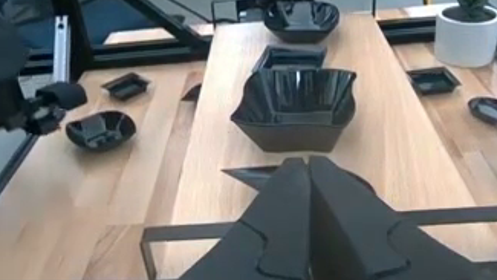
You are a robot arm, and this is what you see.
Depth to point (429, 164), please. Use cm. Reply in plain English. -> Point (429, 164) is at a depth of 35.2 centimeters.
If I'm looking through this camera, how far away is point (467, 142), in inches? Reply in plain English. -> Looking through the camera, point (467, 142) is about 23.9 inches away.
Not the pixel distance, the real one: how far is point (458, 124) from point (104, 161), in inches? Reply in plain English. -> The vector from point (458, 124) to point (104, 161) has a length of 18.3 inches.
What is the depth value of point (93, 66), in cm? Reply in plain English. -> Measured from the camera, point (93, 66) is 90.3 centimeters away.
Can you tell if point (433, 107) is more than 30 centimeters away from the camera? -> Yes
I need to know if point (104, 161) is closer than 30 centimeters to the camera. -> No
